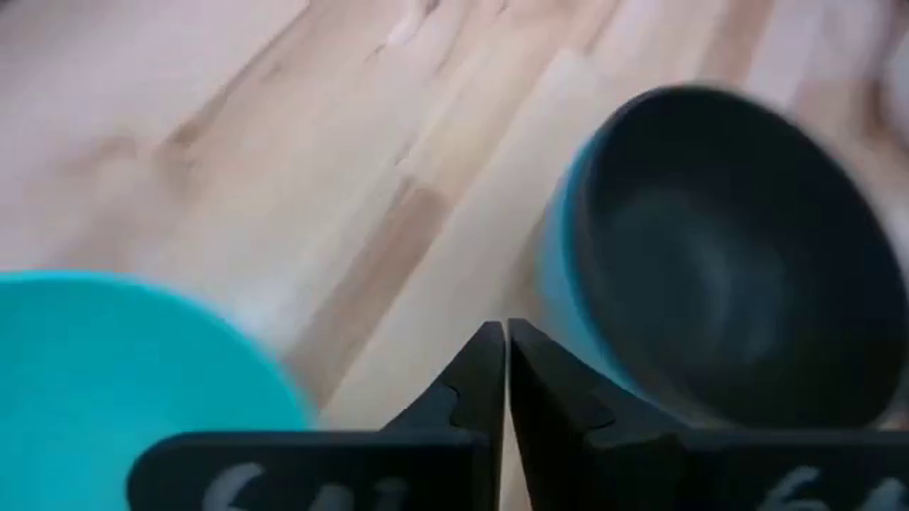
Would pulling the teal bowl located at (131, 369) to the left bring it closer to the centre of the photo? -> no
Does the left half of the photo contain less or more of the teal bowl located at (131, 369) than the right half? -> more
